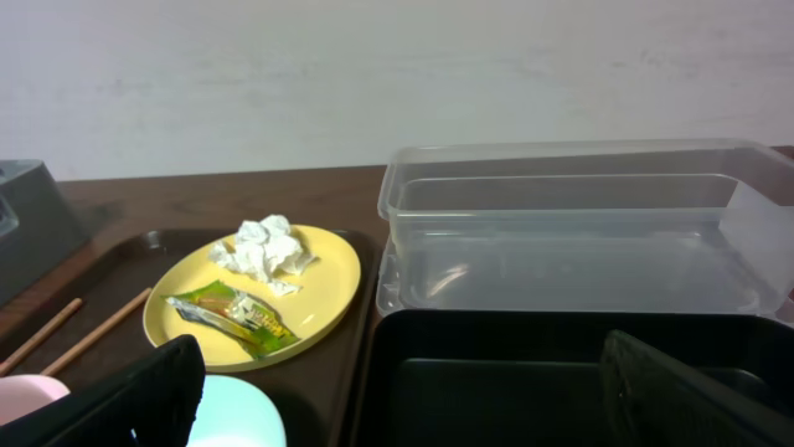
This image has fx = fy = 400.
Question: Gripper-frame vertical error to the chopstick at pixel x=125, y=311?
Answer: 14.9cm down

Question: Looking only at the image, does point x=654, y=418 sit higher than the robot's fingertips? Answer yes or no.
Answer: no

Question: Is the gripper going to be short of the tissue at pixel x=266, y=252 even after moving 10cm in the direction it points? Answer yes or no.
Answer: yes

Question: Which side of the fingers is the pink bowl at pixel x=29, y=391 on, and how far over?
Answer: 22.5cm to the left

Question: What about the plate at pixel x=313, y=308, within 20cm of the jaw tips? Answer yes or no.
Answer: no

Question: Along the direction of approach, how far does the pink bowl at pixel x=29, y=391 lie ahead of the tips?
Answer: 10.7cm

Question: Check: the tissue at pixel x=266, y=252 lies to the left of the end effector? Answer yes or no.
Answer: yes

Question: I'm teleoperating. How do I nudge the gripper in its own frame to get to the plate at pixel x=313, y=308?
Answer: 7.0cm to the left, then 14.1cm down, then 21.2cm forward

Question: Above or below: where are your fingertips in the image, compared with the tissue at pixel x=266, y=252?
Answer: below

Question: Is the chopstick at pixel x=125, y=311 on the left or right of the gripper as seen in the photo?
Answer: left

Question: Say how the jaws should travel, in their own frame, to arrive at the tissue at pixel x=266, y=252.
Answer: 11.9cm to the left, then 10.9cm down, then 25.3cm forward

